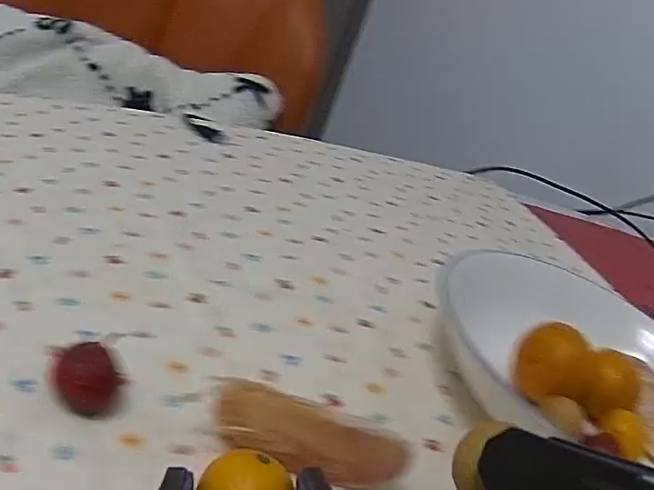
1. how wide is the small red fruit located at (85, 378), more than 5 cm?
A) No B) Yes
A
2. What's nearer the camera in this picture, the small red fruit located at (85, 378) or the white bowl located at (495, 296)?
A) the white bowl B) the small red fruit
B
